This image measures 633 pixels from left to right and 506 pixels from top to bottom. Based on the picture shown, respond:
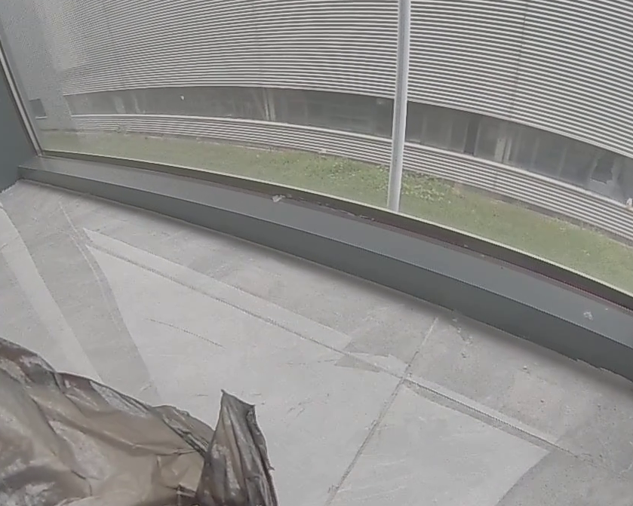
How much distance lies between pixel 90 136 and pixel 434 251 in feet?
2.534

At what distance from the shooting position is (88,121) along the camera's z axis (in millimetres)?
779

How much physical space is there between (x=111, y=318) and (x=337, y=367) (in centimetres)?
30.6

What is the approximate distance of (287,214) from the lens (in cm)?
57.0

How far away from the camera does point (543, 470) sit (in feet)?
0.968

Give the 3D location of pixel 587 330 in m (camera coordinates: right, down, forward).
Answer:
(0.294, 0.070, 0.377)

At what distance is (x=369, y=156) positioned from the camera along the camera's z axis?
1.683 ft

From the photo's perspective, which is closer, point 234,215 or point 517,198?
point 517,198

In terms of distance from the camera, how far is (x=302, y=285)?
1.672ft

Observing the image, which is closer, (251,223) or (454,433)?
(454,433)

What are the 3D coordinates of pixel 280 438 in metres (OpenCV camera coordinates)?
(-0.031, 0.169, 0.332)

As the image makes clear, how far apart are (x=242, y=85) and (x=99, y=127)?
0.423 meters

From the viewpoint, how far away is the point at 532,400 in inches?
14.11

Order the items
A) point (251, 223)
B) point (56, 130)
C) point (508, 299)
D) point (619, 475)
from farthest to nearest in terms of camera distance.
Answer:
1. point (56, 130)
2. point (251, 223)
3. point (508, 299)
4. point (619, 475)

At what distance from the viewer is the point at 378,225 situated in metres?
0.538

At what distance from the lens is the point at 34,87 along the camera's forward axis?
824 mm

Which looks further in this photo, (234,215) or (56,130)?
(56,130)

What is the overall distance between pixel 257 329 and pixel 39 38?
82.3cm

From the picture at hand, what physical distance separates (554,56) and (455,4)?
0.347 feet

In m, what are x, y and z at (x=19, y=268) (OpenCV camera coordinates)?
(-0.529, 0.006, 0.589)

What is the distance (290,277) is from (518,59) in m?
0.365

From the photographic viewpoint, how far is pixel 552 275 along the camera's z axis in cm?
44.0

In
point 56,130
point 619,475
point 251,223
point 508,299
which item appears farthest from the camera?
point 56,130
